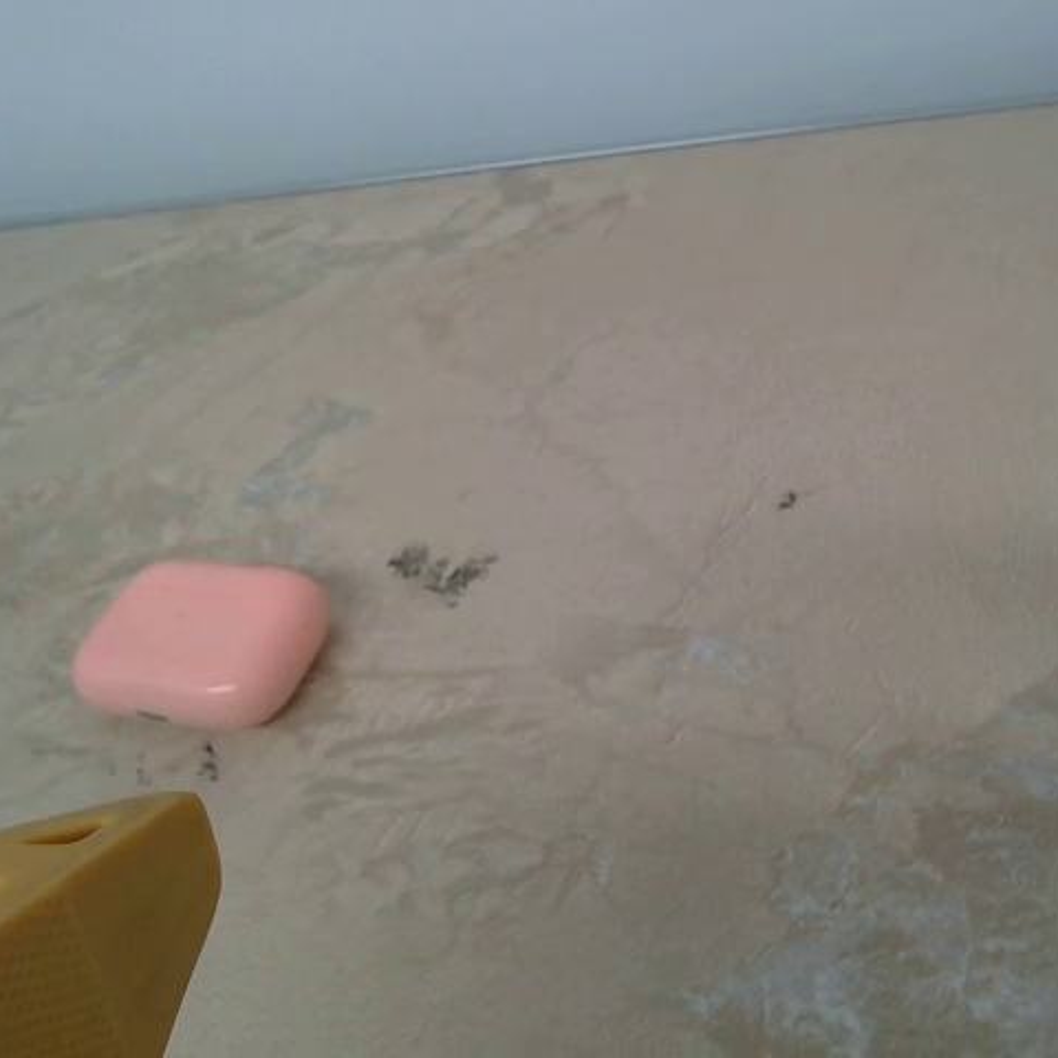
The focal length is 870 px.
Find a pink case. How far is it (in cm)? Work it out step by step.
Pixel: (203, 644)
Edges: (86, 637), (315, 652)
Apparent size = √((315 − 86)² + (652 − 637)²) = 229 px
Actual size ≈ 5.8 cm
Distance = focal length × actual size ÷ apparent size = 870 × 5.8 ÷ 229 = 22.0 cm
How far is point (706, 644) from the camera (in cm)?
21.4
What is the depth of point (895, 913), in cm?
16.4
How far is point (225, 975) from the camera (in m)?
0.173
